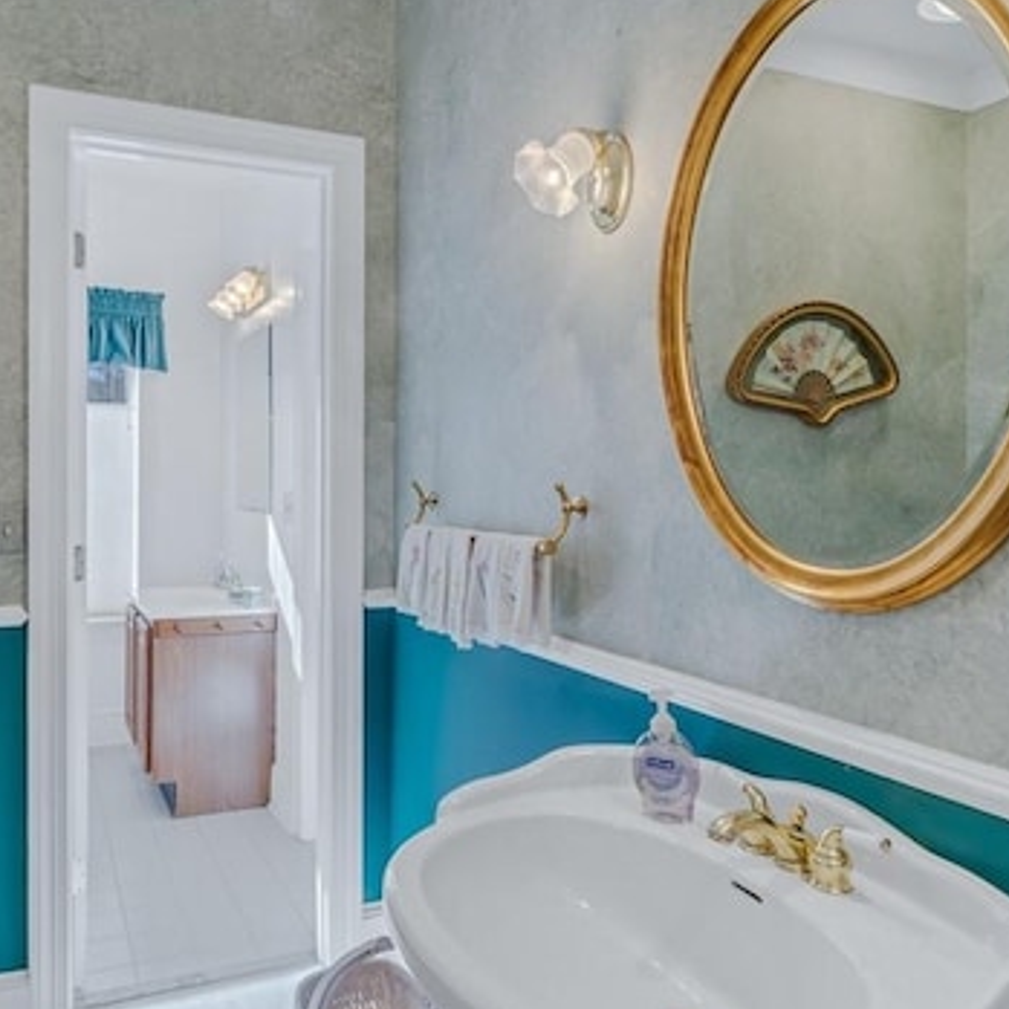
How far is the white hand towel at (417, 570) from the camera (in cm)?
199.9
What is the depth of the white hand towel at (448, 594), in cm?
182.5
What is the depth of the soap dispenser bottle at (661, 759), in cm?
114.6
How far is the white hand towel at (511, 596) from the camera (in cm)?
163.7
